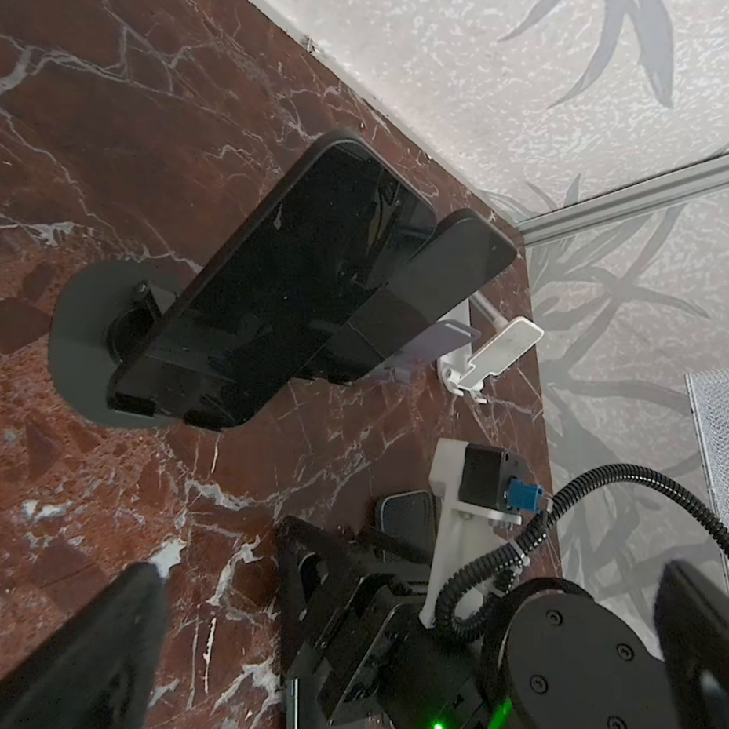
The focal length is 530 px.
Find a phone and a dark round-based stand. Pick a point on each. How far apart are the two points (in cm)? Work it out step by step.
Phone: pixel (343, 222), depth ≈ 21.2 cm
Dark round-based stand: pixel (96, 297), depth ≈ 27.0 cm
Gap in the image plane ≈ 13.7 cm
Depth gap = 27.0 − 21.2 = 5.8 cm
Straight-line distance = √(gap in the image plane² + depth gap²) = √(13.7² + 5.8²) = 14.9 cm
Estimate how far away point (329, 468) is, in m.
0.380
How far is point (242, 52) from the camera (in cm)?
39.3
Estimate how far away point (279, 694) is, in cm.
30.8
